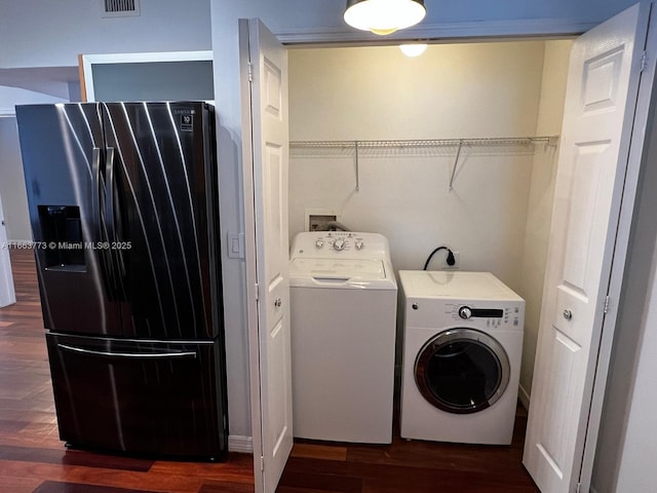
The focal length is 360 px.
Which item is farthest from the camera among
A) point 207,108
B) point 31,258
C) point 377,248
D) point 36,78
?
point 31,258

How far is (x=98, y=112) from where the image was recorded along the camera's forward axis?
167cm

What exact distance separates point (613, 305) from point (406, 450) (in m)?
1.35

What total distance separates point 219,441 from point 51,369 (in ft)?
3.23

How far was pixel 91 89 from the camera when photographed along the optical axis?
2.24 meters

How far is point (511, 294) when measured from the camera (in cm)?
204

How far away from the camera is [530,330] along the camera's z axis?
2.42 meters

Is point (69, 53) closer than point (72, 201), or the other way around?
point (72, 201)

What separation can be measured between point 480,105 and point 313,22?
138cm

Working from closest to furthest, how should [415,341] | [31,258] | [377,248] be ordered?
[415,341], [377,248], [31,258]

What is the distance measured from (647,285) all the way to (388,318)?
108cm

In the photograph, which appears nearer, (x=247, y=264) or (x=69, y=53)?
(x=247, y=264)

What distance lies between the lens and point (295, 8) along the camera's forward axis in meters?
1.62

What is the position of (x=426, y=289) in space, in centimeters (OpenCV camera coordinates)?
(57, 25, 212)

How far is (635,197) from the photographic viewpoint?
4.76ft

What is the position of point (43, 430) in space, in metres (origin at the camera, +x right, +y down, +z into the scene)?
(-1.73, 1.12, 2.22)

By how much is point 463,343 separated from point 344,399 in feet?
2.41

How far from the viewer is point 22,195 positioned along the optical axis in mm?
6820

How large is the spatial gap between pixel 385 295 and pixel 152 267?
1.18 meters

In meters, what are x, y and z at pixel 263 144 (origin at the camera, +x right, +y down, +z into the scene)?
(-0.25, -0.39, 1.39)

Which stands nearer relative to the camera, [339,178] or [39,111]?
[39,111]

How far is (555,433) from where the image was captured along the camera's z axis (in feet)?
5.45

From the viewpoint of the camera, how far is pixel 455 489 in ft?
6.01
